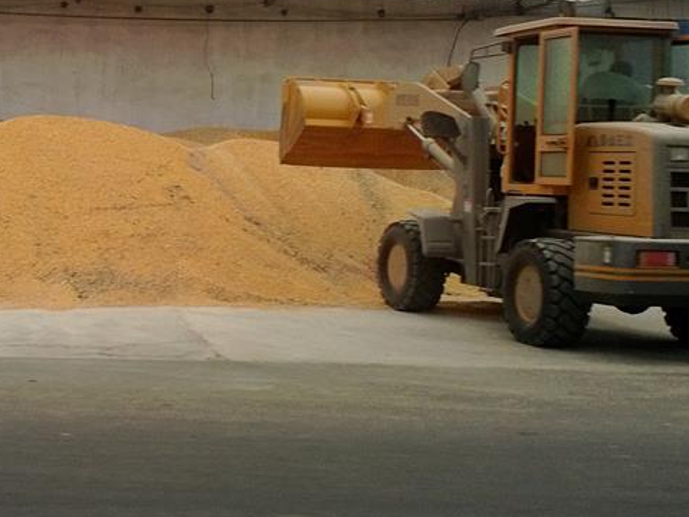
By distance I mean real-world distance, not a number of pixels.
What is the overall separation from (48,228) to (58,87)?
20.7 feet

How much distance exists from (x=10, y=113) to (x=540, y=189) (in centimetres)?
1082

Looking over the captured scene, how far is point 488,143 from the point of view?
48.9 ft

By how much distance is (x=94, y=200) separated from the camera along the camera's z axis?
669 inches

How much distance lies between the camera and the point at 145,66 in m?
22.4

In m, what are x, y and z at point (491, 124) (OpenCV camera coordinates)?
(1.47, -1.38, 14.87)

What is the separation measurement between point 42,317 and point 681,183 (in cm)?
600

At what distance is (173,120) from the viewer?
22.7 metres

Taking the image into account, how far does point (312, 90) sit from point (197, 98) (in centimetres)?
742

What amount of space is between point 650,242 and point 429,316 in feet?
11.4

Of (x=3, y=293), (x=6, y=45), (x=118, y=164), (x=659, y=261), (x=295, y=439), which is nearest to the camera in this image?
(x=295, y=439)

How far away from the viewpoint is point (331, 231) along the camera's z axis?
721 inches

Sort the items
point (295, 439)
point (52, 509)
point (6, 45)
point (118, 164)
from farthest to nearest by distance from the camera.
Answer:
1. point (6, 45)
2. point (118, 164)
3. point (295, 439)
4. point (52, 509)

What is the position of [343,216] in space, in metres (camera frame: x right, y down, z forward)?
(-0.03, -0.55, 18.65)

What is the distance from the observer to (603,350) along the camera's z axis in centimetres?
1372

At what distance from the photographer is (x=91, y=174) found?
1747 centimetres

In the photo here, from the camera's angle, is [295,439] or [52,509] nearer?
[52,509]

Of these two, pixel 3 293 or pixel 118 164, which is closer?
pixel 3 293

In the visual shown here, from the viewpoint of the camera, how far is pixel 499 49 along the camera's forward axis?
48.5 ft

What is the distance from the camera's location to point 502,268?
47.4 feet

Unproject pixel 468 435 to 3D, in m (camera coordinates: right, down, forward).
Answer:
(0.70, 1.03, 8.62)

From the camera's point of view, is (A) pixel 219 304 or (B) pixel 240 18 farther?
(B) pixel 240 18

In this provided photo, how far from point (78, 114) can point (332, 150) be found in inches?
306
